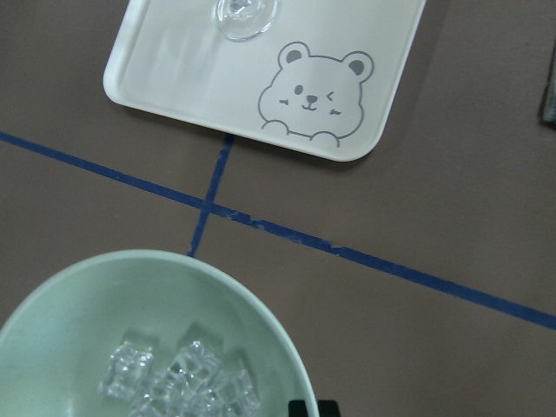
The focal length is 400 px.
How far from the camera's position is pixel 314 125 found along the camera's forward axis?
14.47 inches

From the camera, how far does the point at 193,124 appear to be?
0.411m

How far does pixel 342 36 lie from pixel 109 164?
27.6cm

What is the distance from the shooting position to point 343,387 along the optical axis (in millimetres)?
332

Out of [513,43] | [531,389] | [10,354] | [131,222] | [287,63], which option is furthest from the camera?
[131,222]

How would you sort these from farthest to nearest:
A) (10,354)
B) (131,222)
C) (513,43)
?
(131,222) → (513,43) → (10,354)

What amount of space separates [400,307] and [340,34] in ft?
0.819

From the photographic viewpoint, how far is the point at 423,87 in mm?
344

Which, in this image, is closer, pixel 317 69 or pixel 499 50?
pixel 499 50

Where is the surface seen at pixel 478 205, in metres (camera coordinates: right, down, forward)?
(0.158, -0.001, 0.319)

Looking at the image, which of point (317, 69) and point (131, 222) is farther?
point (131, 222)

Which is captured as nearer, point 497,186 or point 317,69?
point 497,186

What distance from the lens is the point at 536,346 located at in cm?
29.5

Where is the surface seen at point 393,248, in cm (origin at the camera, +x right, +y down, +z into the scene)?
(9.5, 3.4, 33.4)

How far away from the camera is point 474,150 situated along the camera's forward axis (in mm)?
325

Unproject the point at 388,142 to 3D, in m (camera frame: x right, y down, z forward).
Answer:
(0.095, -0.056, 0.347)

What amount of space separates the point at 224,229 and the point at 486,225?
226 millimetres

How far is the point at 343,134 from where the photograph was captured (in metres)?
0.358

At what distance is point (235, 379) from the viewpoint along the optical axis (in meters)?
0.190

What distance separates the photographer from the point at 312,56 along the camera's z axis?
0.379 meters

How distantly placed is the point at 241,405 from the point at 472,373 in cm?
20.5

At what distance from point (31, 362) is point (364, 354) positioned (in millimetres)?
242

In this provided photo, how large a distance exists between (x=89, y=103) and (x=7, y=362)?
0.354m
